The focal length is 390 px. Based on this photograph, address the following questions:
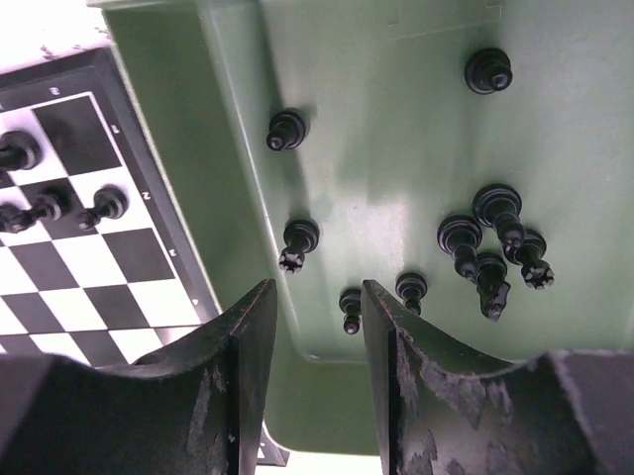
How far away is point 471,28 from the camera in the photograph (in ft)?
0.452

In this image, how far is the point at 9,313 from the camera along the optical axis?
242 millimetres

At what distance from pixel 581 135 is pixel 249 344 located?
0.146 meters

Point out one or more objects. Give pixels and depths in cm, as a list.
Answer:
- black pawn [349, 310]: 20.2 cm
- green tray [396, 130]: 16.1 cm

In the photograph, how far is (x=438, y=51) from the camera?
0.470 feet

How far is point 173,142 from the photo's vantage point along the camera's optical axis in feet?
0.417

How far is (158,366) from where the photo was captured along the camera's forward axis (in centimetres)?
6.9

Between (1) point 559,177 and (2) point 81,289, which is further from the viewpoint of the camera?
(2) point 81,289

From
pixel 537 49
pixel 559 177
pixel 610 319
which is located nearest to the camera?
pixel 537 49

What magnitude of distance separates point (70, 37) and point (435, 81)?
0.508ft

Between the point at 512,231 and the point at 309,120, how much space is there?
0.092m

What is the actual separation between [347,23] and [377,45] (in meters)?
0.014

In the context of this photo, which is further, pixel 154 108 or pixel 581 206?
pixel 581 206

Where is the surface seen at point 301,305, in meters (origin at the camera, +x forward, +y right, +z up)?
(0.217, -0.011, -0.036)

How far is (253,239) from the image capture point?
184mm

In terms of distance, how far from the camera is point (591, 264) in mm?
176

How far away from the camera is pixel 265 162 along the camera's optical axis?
177mm

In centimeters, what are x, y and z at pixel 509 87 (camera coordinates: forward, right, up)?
(14.5, 7.1, 5.8)
